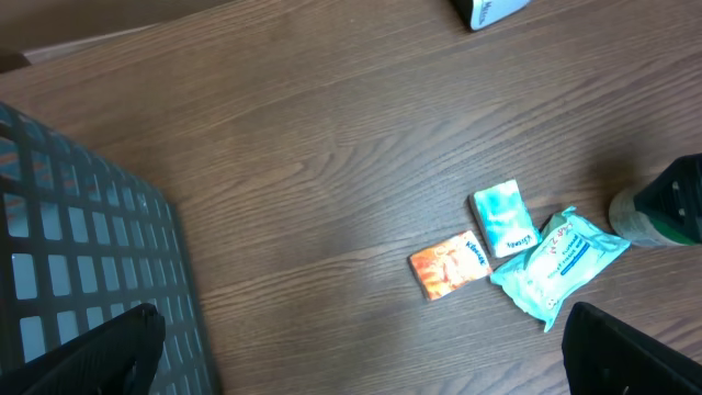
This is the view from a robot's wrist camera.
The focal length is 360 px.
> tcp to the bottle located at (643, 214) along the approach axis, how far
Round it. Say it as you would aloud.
twenty-three centimetres
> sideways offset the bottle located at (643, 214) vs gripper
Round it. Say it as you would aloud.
right twenty-eight centimetres
